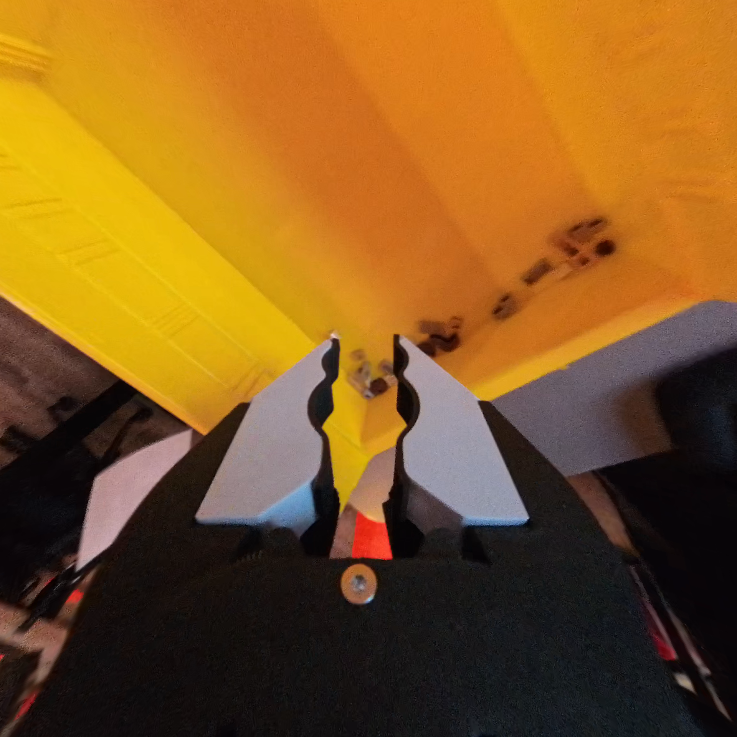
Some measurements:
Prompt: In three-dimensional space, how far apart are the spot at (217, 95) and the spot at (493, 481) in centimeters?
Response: 21.0

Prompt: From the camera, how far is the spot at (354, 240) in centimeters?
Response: 18.6

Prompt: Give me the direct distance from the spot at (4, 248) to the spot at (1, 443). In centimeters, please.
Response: 238.2

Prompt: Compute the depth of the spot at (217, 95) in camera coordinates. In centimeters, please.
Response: 15.4

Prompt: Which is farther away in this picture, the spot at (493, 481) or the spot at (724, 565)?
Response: spot at (724, 565)

